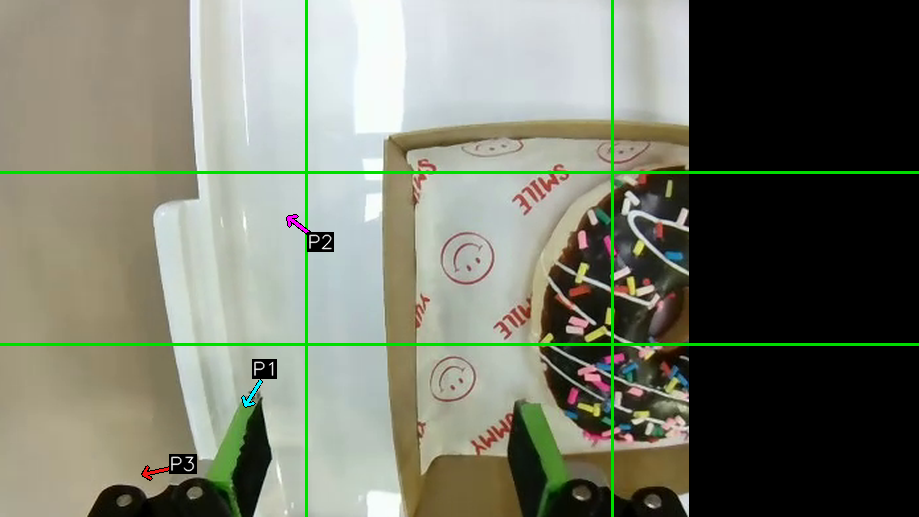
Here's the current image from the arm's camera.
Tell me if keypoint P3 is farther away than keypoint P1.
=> Yes
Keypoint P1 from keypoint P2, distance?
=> Around 2.5 in
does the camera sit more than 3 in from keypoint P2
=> Yes
